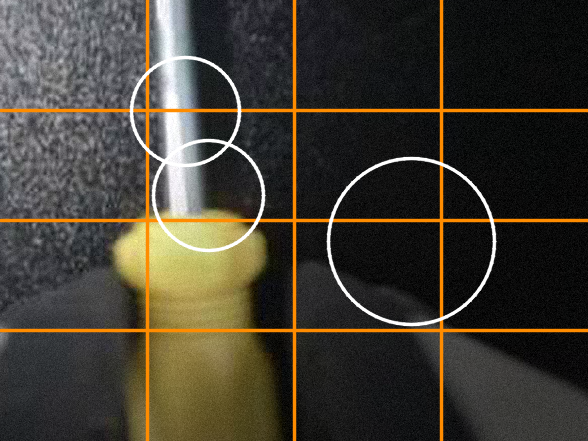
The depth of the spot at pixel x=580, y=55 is 157 millimetres.
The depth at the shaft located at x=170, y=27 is 155 millimetres.
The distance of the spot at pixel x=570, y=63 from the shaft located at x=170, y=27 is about 48 millimetres.
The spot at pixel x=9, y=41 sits 157 millimetres from the camera.
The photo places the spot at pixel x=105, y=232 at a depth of 161 millimetres.
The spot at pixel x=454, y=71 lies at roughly 157 millimetres from the camera.
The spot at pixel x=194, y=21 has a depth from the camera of 156 millimetres.
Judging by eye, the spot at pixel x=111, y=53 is 157 millimetres from the camera.
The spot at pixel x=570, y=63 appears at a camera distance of 157 millimetres.
